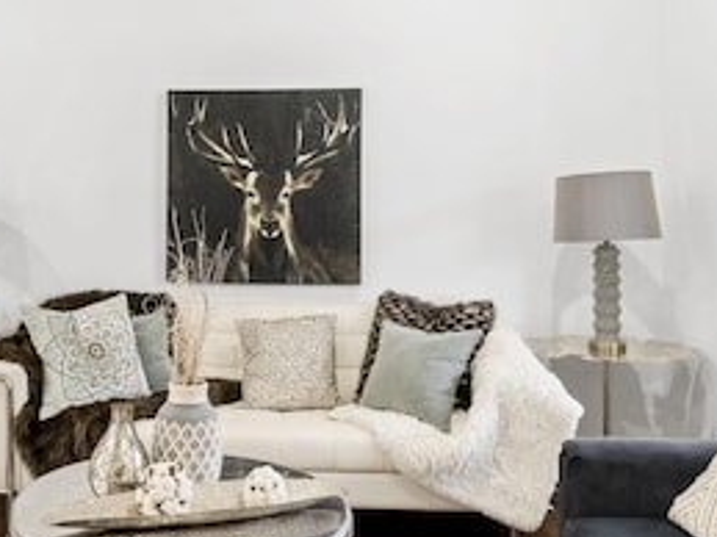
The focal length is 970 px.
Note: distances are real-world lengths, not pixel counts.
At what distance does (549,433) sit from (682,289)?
49.5 inches

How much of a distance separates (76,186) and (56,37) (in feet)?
2.38

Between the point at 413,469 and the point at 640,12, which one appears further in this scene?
the point at 640,12

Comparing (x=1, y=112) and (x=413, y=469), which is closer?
(x=413, y=469)

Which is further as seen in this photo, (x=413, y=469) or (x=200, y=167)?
(x=200, y=167)

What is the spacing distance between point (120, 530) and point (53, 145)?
2782 millimetres

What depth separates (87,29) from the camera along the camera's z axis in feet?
14.5

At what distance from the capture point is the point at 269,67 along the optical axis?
4.47 metres

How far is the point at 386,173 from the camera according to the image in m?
4.52

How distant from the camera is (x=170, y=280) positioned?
4443mm

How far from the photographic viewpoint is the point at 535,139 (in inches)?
180

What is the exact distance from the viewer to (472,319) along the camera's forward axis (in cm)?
408

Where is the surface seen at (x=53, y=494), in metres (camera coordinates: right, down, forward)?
(-0.75, 0.56, 2.33)

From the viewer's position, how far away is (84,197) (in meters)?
4.44

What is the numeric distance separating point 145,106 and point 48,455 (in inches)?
66.9

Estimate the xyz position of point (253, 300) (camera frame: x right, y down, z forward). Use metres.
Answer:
(-0.50, 0.14, 4.47)

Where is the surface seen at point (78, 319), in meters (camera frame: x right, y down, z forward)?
(-1.16, 0.21, 3.88)

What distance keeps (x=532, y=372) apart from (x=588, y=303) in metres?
1.04

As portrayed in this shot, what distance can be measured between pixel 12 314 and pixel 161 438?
2377mm

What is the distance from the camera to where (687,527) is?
7.90 ft

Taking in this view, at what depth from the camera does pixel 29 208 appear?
14.5ft
